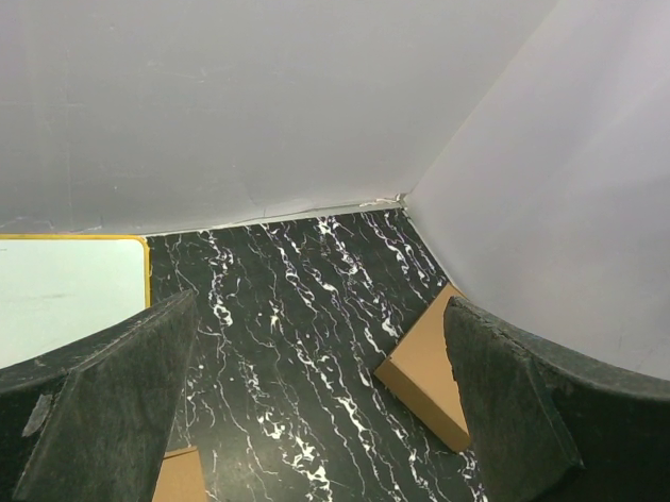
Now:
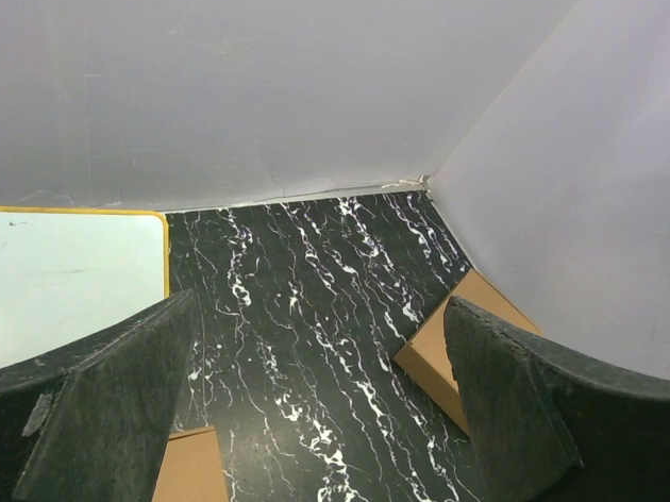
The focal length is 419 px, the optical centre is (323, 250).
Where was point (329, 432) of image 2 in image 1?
[311, 448]
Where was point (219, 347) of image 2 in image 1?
[201, 367]
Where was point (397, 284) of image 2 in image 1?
[376, 300]
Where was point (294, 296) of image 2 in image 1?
[275, 314]
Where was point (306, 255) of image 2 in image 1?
[287, 274]
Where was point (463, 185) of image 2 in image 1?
[438, 202]
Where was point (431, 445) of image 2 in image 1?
[412, 457]
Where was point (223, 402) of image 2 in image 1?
[206, 422]
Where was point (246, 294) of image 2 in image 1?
[227, 314]
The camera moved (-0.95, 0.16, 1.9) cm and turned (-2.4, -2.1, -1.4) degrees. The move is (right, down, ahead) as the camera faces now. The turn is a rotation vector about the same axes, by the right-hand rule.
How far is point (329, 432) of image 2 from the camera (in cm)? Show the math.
In image 1: (311, 448)
Lens distortion: small
With the camera's turn undone = (311, 448) rotated by (2.4, 2.1, 1.4) degrees = (322, 427)
Disparity in x = 322 - 329 = -7 px, too small to triangulate
Depth ≈ 60.0 cm
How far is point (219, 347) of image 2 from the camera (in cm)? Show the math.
In image 1: (201, 367)
Lens distortion: small
With the camera's turn undone = (201, 367) rotated by (2.4, 2.1, 1.4) degrees = (216, 344)
Disparity in x = 216 - 219 = -3 px, too small to triangulate
Depth ≈ 61.3 cm
